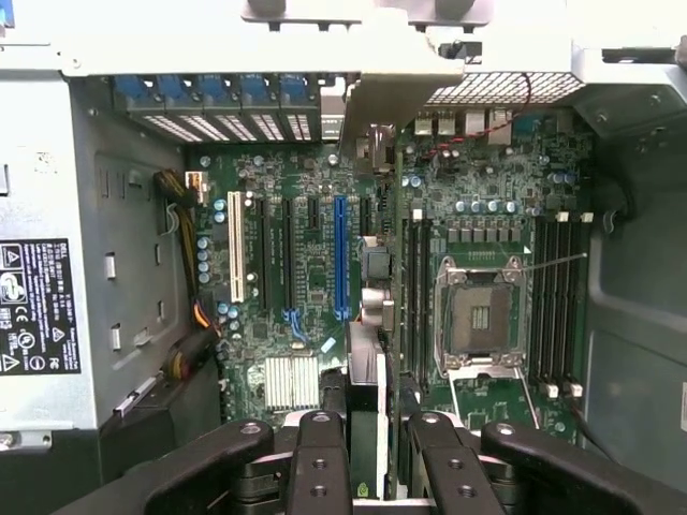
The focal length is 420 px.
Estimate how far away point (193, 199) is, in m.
0.28
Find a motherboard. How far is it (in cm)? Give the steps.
Pixel: (304, 231)
Edges: (198, 275), (584, 275)
Size in pixels = 584 - 198 = 386 px
Actual size ≈ 31.6 cm
Distance from the camera = focal length · actual size / size in pixels = 420 · 31.6 / 386 = 34.4 cm
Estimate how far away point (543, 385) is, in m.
0.34
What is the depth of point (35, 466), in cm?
20.2
